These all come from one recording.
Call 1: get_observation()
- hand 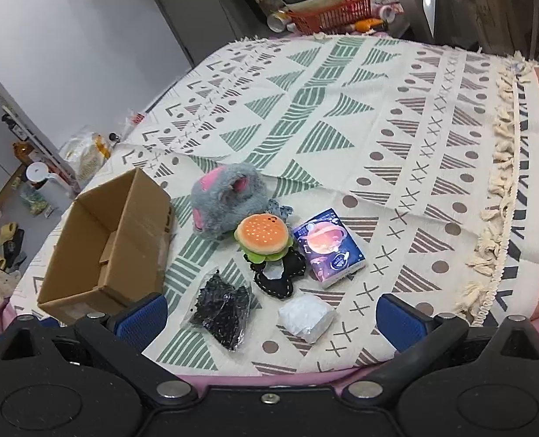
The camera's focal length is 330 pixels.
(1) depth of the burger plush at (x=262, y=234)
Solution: In camera coordinates, the burger plush at (x=262, y=234) has a depth of 33.3 centimetres.
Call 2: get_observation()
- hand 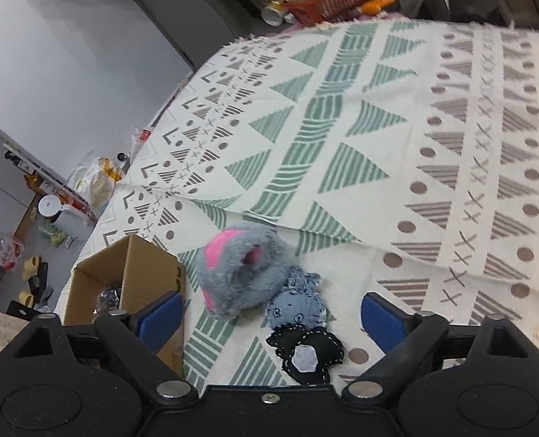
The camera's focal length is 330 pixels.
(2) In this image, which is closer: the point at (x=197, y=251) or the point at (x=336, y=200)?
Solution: Depth-wise, of the point at (x=197, y=251) and the point at (x=336, y=200), the nearer is the point at (x=336, y=200).
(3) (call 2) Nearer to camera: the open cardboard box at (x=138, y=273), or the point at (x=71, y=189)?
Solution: Of the open cardboard box at (x=138, y=273) and the point at (x=71, y=189), the one in front from the camera's view is the open cardboard box at (x=138, y=273).
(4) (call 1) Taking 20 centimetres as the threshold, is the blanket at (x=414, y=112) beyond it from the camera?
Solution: Yes
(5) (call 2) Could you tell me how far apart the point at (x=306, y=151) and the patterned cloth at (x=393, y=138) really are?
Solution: Measured point to point, the point at (x=306, y=151) and the patterned cloth at (x=393, y=138) are 11.8 centimetres apart.
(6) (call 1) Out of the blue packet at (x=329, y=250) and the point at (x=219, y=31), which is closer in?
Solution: Measured from the camera, the closer of the blue packet at (x=329, y=250) and the point at (x=219, y=31) is the blue packet at (x=329, y=250).
